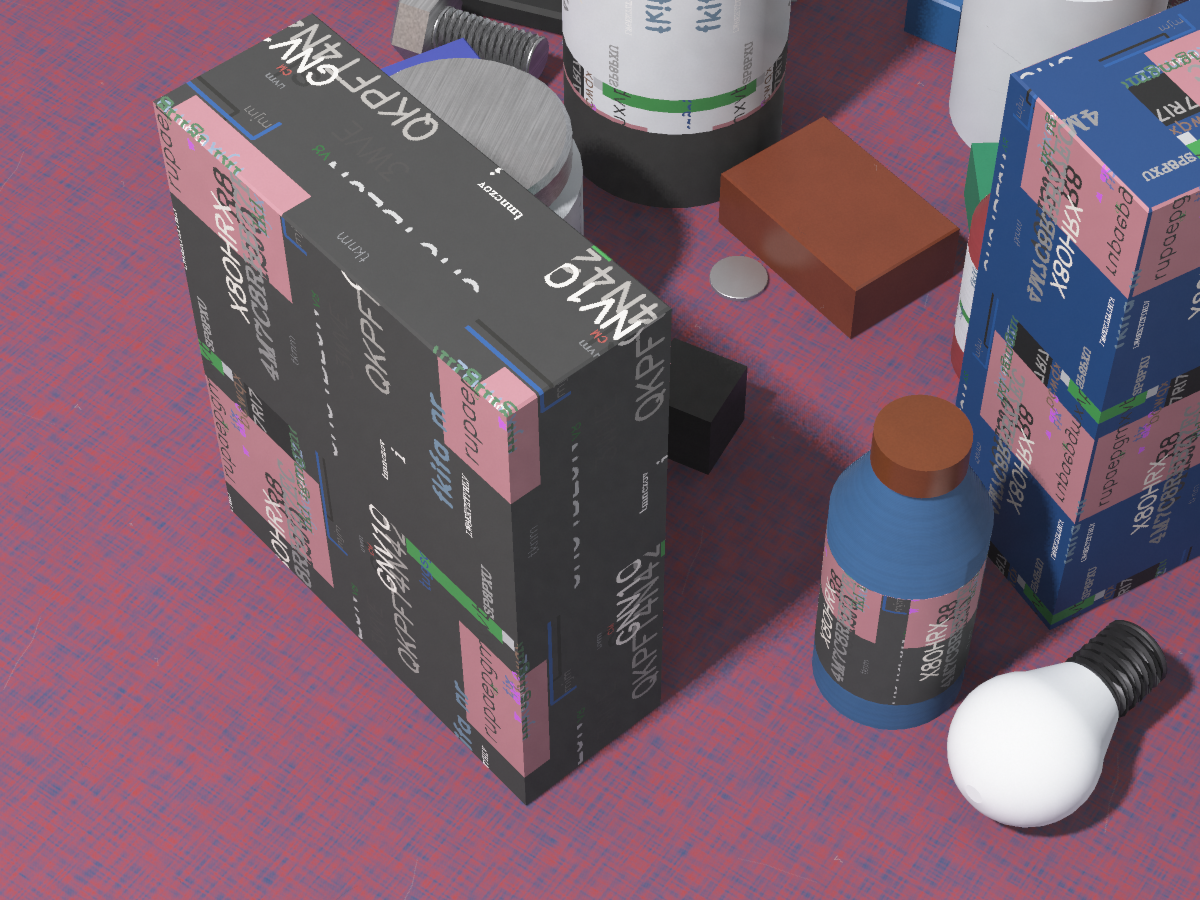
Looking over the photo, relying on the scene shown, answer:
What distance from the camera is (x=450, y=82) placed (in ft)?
2.901

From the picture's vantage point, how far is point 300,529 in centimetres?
84.3

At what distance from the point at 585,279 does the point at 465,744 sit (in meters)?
0.203

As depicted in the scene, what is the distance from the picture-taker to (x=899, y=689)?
2.670 feet

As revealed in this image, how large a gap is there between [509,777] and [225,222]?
0.204 metres

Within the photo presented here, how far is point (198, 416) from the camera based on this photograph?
3.018 ft

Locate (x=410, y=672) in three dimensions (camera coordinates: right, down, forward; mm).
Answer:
(-63, 74, 833)

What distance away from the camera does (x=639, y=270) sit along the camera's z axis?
96.6 centimetres

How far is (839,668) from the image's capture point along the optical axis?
0.820m

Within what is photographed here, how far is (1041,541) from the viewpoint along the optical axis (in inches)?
32.93

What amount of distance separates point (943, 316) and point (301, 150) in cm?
31.5

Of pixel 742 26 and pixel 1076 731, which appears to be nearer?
pixel 1076 731

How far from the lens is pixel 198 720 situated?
836mm

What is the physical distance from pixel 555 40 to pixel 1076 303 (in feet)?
1.183

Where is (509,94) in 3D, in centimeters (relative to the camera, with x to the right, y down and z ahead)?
(-3.2, -12.5, 88.0)

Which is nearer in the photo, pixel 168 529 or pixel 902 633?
pixel 902 633

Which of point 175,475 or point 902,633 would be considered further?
point 175,475
